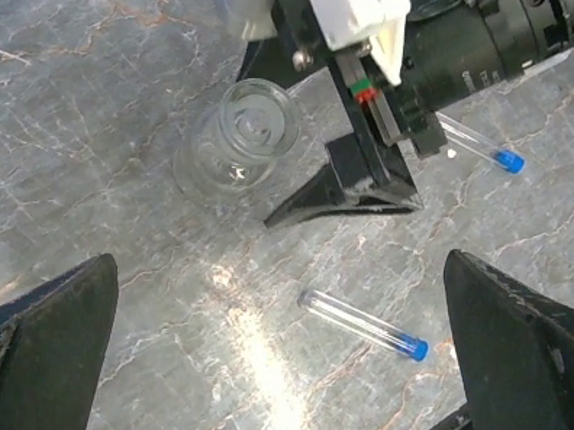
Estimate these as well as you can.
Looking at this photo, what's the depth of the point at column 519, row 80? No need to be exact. 437 mm
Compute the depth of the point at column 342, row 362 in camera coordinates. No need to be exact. 342 mm
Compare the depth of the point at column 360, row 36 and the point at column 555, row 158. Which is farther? the point at column 555, row 158
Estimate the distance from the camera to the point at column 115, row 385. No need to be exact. 293 mm
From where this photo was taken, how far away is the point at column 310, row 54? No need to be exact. 163 mm
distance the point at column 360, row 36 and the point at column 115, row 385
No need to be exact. 224 mm
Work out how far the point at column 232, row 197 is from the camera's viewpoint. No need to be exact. 333 mm
